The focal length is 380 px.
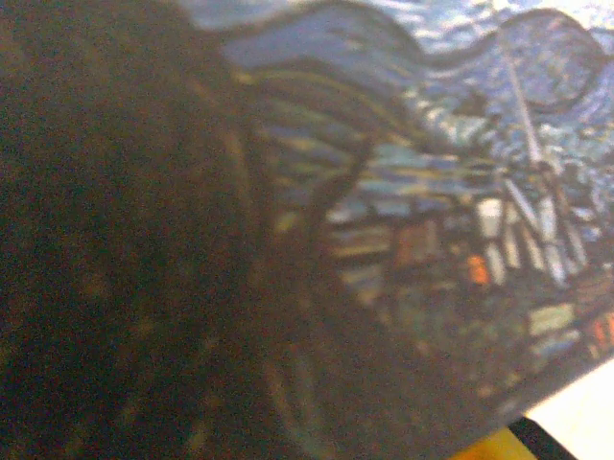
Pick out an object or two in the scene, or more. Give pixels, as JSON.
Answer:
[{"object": "painted tin", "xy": [432, 192]}]

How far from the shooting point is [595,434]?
164mm
